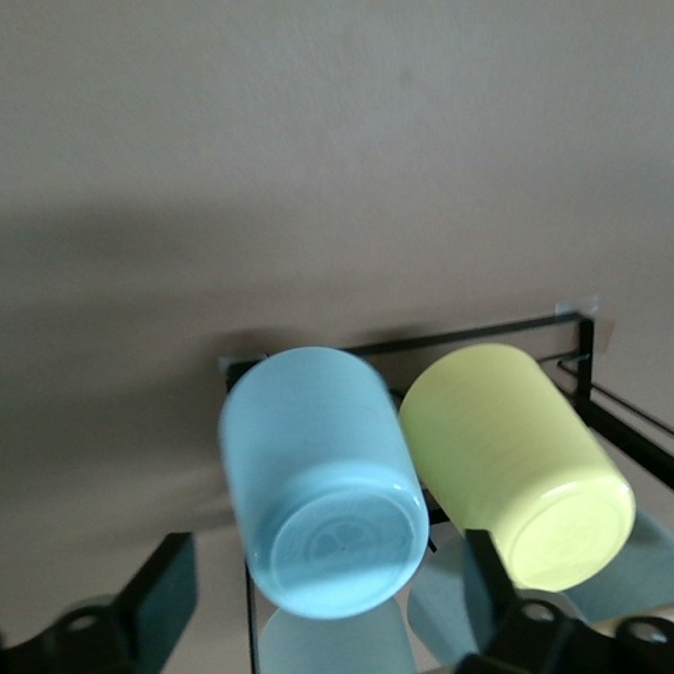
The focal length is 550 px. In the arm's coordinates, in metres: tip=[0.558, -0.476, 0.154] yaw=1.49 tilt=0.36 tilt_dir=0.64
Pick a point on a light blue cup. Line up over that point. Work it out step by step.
Light blue cup: pixel (325, 493)
Going straight down, the gripper lands at: (329, 544)
Gap right in the image ~ 0.000 m
Gap up in the image ~ 0.018 m
Image right, in the arm's axes = (cos(yaw), sin(yaw)) = (cos(1.49), sin(1.49)) = (0.081, 0.997)
Image up, in the arm's axes = (-sin(yaw), cos(yaw)) = (-0.997, 0.081)
Move = gap right * image right + gap up * image up = 0.000 * (0.081, 0.997) + 0.018 * (-0.997, 0.081) = (-0.018, 0.001) m
Goal = tip + move = (0.558, -0.476) + (-0.018, 0.001) = (0.540, -0.475) m
Distance to move = sqrt((-0.018)**2 + 0.001**2) = 0.018 m
Lined up before the move (within 0.02 m)? 0.018 < 0.02, so yes
